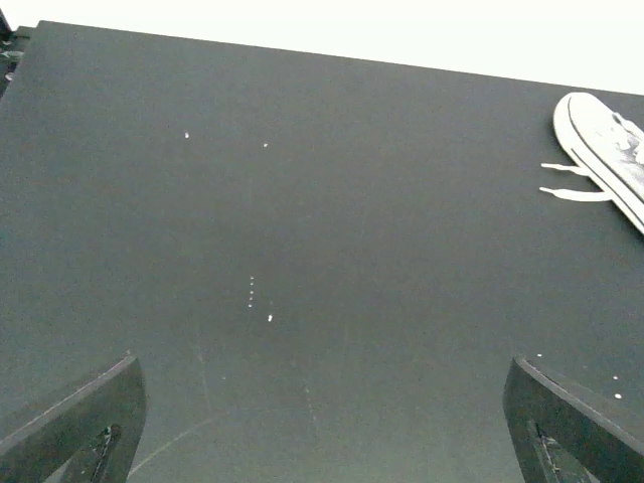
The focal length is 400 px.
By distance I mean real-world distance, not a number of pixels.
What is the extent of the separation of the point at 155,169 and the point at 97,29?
0.248 metres

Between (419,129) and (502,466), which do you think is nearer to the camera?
(502,466)

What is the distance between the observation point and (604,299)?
427 mm

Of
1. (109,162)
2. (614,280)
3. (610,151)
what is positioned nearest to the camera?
(109,162)

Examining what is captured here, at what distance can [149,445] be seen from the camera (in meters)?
0.280

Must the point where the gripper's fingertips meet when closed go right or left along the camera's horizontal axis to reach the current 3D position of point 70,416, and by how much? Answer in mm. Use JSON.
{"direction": "left", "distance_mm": 44}

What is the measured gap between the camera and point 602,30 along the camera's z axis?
57.1 cm

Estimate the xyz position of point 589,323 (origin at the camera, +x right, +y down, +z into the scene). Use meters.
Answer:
(0.278, 0.083, 0.407)

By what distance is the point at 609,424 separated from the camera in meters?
0.062

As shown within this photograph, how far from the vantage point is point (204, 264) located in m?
0.360

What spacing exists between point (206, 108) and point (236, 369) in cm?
30.6

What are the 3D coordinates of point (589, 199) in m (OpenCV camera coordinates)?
(0.345, -0.057, 0.506)

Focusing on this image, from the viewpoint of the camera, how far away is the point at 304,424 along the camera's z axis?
306 mm

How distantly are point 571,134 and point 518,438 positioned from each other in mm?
575

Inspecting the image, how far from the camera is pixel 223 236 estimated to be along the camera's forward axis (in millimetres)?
378

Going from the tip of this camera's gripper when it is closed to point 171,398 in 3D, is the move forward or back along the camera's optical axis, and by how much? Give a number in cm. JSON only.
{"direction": "forward", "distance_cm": 20.2}

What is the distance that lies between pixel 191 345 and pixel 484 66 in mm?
578

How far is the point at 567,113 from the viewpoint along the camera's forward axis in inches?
21.76

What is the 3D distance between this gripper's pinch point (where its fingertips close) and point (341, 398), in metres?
0.245

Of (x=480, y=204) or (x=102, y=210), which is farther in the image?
(x=480, y=204)

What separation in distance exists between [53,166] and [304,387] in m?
0.321

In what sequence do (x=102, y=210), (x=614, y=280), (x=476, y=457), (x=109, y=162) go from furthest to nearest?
(x=614, y=280) > (x=109, y=162) > (x=102, y=210) > (x=476, y=457)

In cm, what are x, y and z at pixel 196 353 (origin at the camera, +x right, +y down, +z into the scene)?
(-10.2, 8.9, 31.8)

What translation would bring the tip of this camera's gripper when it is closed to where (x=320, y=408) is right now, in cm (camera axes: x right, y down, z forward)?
(-0.2, 9.8, 21.9)

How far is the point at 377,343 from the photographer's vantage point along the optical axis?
1.153 feet

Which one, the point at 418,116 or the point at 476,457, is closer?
the point at 476,457

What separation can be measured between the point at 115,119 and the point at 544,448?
477mm
